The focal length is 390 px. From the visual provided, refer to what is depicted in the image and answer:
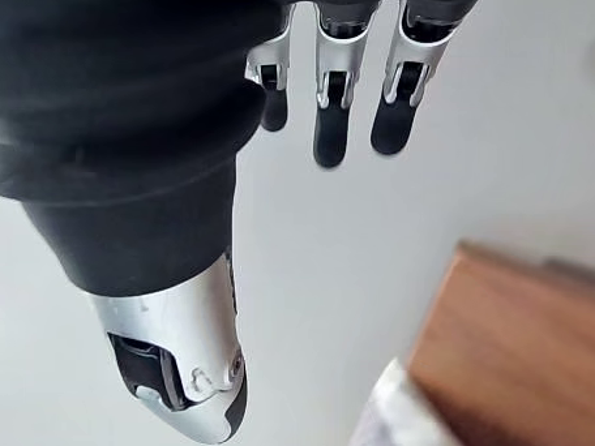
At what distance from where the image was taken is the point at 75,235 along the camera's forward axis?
6.2 centimetres

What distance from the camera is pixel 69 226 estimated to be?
0.061 meters

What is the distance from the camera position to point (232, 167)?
2.78 inches

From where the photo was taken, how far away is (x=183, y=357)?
0.262ft

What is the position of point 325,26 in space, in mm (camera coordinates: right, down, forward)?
(10, -72, 143)

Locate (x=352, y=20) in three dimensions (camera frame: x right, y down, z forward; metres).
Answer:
(0.019, -0.069, 0.134)

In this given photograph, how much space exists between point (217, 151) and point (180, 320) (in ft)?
0.117

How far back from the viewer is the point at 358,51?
0.153 m

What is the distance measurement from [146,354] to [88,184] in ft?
0.125

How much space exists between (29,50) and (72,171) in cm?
1.6

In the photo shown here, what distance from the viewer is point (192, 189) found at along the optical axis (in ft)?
0.211

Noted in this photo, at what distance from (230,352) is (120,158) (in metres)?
0.053

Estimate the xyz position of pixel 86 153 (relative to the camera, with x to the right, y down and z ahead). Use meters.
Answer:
(-0.029, -0.010, 0.052)

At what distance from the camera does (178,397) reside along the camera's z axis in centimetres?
8.3

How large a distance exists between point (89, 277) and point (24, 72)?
0.118ft

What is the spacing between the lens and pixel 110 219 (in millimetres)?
61

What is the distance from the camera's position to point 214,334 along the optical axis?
0.083 metres
